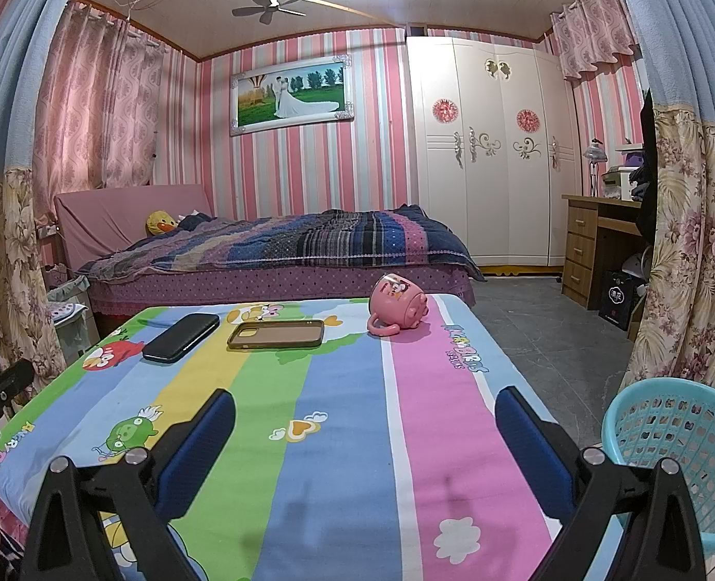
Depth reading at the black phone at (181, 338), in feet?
1.5 feet
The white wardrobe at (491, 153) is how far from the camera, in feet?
7.7 feet
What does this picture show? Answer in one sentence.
It shows a bedroom with striped walls, seen over a colorful cartoon-print cloth that has a few small items on it, with gripper fingers at the edges of the view.
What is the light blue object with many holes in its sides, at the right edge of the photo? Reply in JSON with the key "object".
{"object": "plastic basket"}
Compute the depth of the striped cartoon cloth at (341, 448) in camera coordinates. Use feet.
0.9 feet
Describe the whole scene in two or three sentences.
A brightly striped cartoon cloth covers a surface in the foreground, with a black phone-like item, a brown phone case and a pink cup lying on its side, and dark gripper fingers reach in from both sides. Behind it is a bedroom with a bed under a dark patterned cover, a white wardrobe, a wooden desk and pink striped wallpaper. A framed wedding picture hangs on the wall, and a light blue basket stands at the right.
